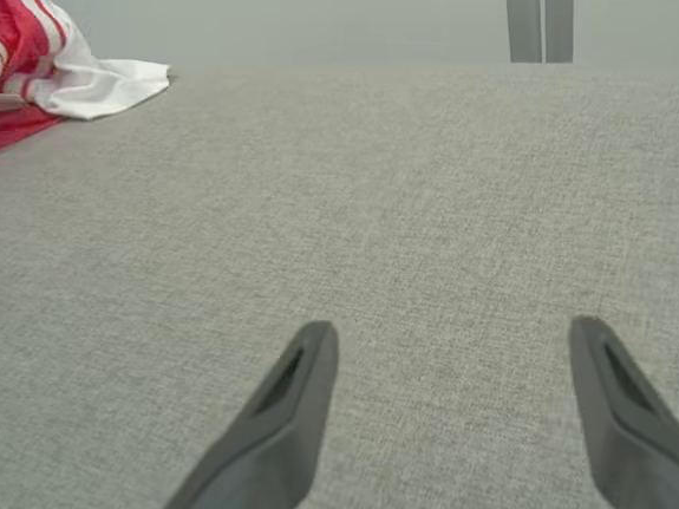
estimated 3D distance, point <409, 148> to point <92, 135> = 22.8 cm
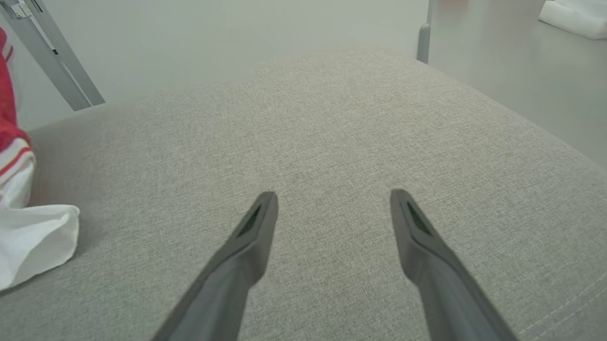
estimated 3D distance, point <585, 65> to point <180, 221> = 167.2 cm
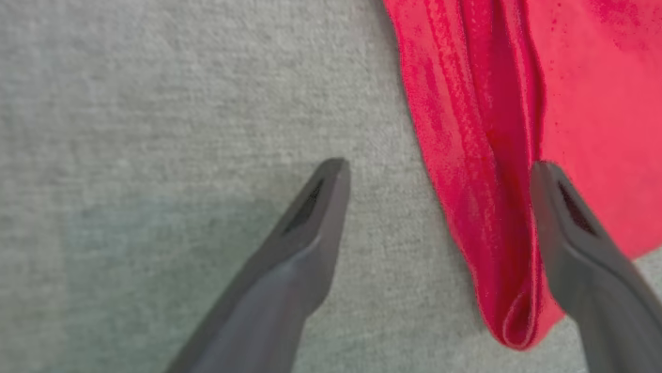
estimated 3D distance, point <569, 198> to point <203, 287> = 7.9 cm
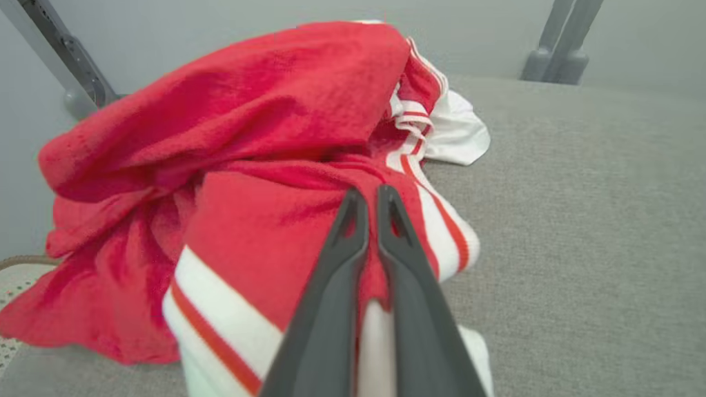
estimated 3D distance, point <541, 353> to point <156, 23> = 83.7 cm
